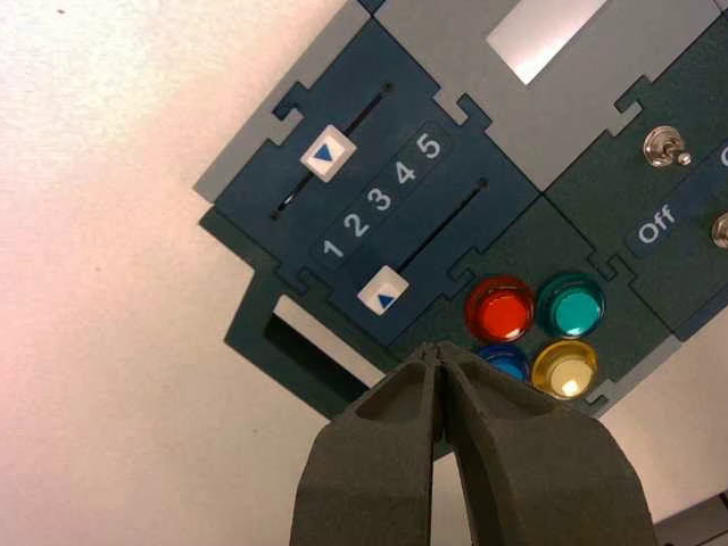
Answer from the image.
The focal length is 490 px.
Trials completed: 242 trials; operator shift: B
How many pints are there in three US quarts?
There are 6 US pints in three US quarts.
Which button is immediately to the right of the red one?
The teal-green button
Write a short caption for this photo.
A dark gripper reaches over a puzzle-piece board of sliders, coloured buttons and switches.
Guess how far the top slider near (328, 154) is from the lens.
Roughly 20.2 centimetres from the viewpoint.
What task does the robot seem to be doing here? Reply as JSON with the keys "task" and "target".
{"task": "operating controls with a closed gripper", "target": "control board"}
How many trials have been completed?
242 trials have been completed.
